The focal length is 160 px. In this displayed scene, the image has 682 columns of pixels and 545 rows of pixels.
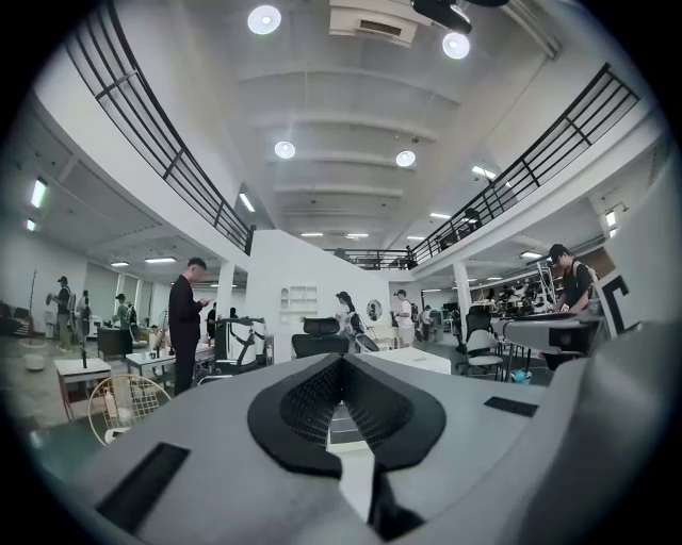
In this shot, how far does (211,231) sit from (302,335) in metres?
2.96

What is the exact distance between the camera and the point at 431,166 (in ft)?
14.93

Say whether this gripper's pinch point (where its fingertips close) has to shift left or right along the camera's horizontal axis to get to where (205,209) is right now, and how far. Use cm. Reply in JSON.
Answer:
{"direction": "left", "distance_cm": 280.8}

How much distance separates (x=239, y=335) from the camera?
2.64 meters

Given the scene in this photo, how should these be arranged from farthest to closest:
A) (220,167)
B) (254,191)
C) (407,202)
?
1. (407,202)
2. (254,191)
3. (220,167)

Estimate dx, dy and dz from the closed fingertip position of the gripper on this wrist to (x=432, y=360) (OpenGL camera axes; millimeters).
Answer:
(305, -246, -356)

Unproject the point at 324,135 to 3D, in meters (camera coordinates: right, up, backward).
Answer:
(-0.494, 4.261, -4.060)

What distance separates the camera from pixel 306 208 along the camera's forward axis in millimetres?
7016

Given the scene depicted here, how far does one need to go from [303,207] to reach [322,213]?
0.97 meters

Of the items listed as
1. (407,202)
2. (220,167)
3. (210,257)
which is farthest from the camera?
(407,202)

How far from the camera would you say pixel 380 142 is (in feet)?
14.03

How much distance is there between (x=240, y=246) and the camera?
446.0 cm

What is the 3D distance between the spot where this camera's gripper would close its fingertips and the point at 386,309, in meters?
4.67

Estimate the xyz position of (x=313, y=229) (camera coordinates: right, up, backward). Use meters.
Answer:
(-1.459, 2.401, -8.561)

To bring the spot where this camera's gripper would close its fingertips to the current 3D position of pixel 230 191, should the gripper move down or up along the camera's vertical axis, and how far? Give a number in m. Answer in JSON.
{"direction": "up", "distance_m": 2.227}

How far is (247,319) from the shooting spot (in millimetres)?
2906

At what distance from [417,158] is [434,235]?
9.556 ft

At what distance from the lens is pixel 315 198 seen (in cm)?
651.7

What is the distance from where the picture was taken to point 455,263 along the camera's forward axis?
154.35 inches

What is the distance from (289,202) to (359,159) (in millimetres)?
3507

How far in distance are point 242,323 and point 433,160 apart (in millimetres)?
7145

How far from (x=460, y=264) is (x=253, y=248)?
6.01 m

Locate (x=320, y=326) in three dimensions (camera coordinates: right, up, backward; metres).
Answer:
(-0.175, -0.463, -1.347)

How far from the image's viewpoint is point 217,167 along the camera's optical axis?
2.82 m

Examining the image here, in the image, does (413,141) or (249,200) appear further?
(249,200)

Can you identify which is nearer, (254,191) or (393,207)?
(254,191)

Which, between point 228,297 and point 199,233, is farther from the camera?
point 228,297
